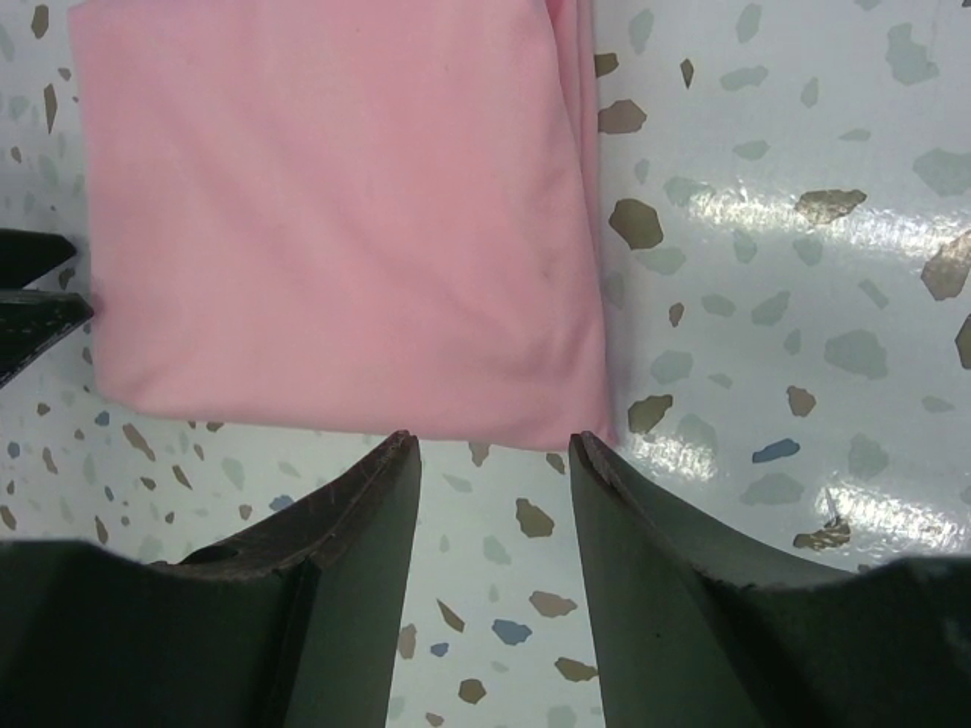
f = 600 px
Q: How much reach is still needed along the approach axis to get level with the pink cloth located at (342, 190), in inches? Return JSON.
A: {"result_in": 4.9}
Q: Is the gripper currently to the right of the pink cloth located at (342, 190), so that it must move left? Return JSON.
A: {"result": true}
